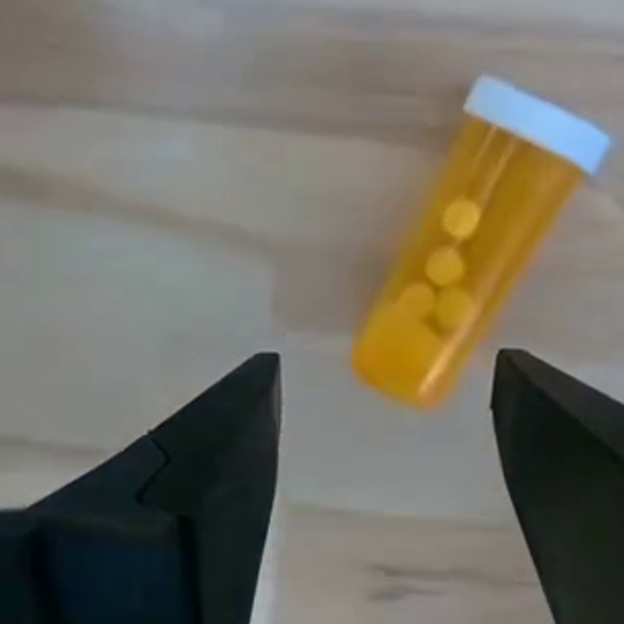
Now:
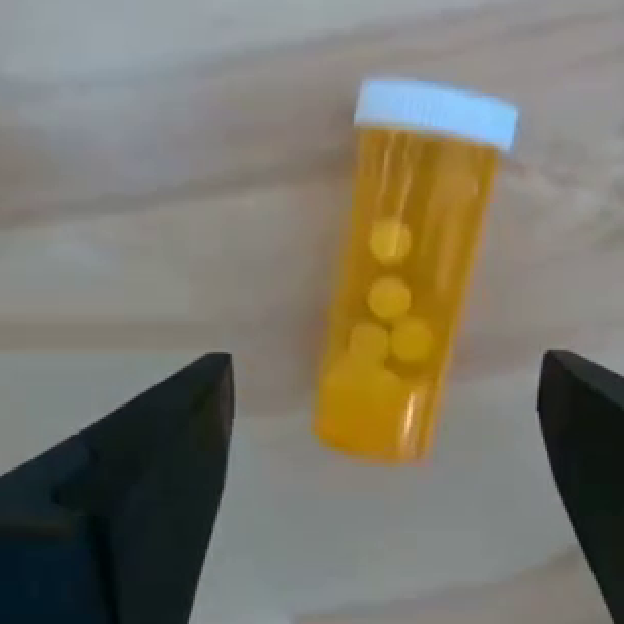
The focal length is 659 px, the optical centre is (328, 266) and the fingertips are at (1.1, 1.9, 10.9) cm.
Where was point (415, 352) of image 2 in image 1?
[454, 318]
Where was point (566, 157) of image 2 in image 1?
out of view
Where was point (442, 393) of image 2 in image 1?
[468, 357]
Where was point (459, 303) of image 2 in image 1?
[506, 288]
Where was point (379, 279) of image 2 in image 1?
[441, 248]
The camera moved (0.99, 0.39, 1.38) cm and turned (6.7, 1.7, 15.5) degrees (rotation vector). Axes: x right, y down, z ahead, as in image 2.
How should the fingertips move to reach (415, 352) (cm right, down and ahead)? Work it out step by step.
Match in image 1: (454, 318)
Lens distortion: small
Corrected for the turn = (454, 318) rotated by (-6.7, -1.7, -15.5) degrees = (455, 362)
Shift in x = 455 − 415 = 40 px
Pixels from centre = 455 − 328 = 127 px
Depth = (focal length × move right − pixels from centre × move ahead) ÷ shift = (659 × 0.99 − 127 × 1.38) ÷ 40 = (652.41 − 175.26) ÷ 40 = 477.15 ÷ 40 = 11.9 cm
Right of the camera = (x − centre x) × depth ÷ focal length = (415 − 328) × 11.9 ÷ 659 = 1.6 cm
Down from the camera = (y − centre y) × depth ÷ focal length = (352 − 266) × 11.9 ÷ 659 = 1.6 cm
From the fingertips = (right, down, depth) − fingertips = (1.6, 1.6, 11.9) − (1.1, 1.9, 10.9) = (0.5, -0.3, 1.0) cm
Between the fingers? maybe
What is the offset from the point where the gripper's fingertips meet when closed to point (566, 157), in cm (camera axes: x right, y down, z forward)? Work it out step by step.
Match in image 1: out of view, so can't triangulate
Depth by eye ≈ 12.4 cm
Right of the camera = (x − centre x) × depth ÷ focal length = (566 − 328) × 12.4 ÷ 659 = 4.5 cm
Down from the camera = (y − centre y) × depth ÷ focal length = (157 − 266) × 12.4 ÷ 659 = -2.1 cm
From the fingertips = (right, down, depth) − fingertips = (4.5, -2.1, 12.4) − (1.1, 1.9, 10.9) = (3.4, -4.0, 1.5) cm
Between the fingers? no
